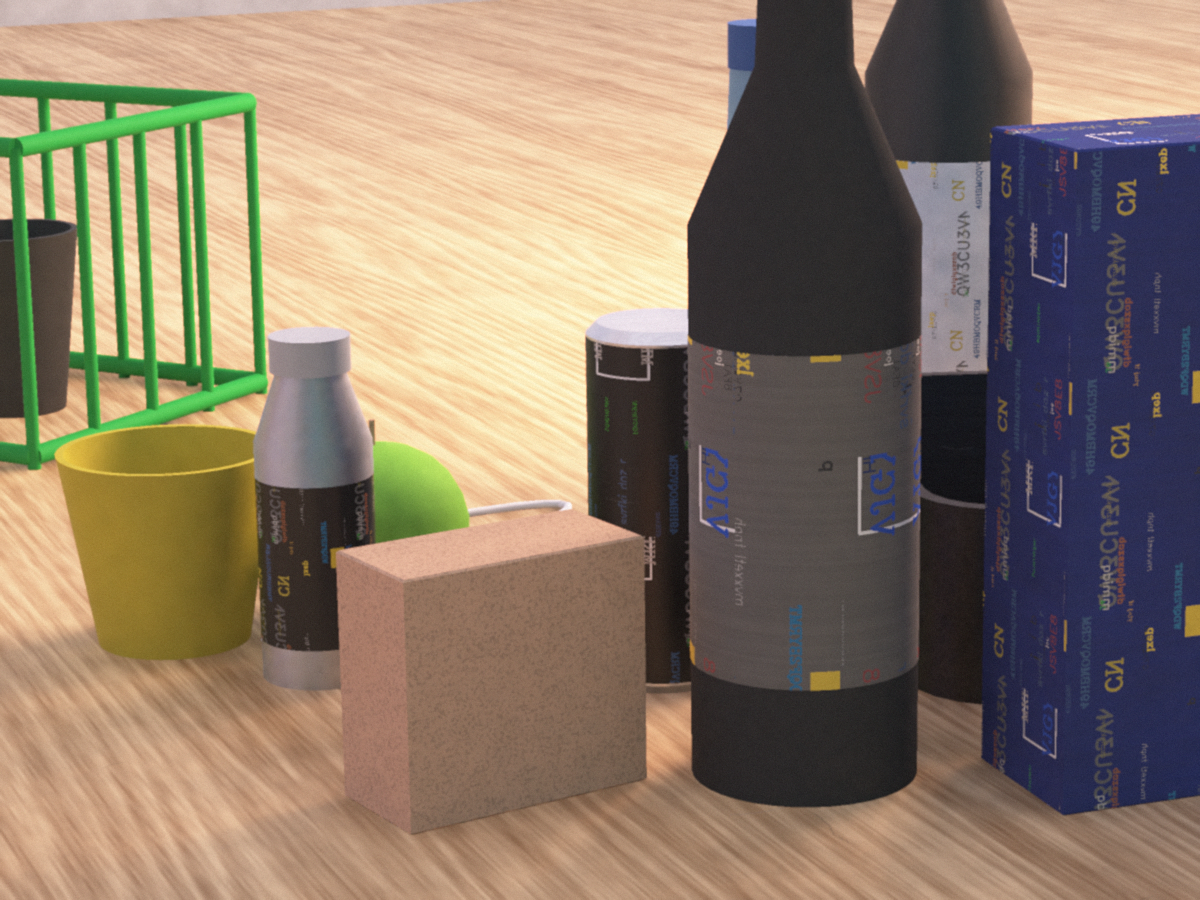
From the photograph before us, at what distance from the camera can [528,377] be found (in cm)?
164.5

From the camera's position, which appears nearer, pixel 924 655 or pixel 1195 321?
pixel 1195 321

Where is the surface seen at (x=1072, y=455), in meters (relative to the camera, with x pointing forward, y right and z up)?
(0.957, 0.148, -0.002)

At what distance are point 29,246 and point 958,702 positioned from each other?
636mm

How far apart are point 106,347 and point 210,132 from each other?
915 millimetres

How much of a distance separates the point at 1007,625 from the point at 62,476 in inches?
14.62

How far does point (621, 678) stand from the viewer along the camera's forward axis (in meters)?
1.011

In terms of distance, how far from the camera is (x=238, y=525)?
115.6cm

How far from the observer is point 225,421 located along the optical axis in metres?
1.554

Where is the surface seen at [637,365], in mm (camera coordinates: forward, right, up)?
(1083, 13, 30)

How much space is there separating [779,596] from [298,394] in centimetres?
21.8

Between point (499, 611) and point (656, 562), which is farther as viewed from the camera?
point (656, 562)

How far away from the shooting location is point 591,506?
3.650 feet

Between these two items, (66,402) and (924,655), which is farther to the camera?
(66,402)

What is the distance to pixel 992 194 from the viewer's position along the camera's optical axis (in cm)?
99.2

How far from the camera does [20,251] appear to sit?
4.703 ft

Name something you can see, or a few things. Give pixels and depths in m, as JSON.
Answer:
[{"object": "box", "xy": [492, 668], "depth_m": 0.982}, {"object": "cup", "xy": [165, 537], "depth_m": 1.143}]

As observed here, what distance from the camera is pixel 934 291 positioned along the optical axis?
1.376m
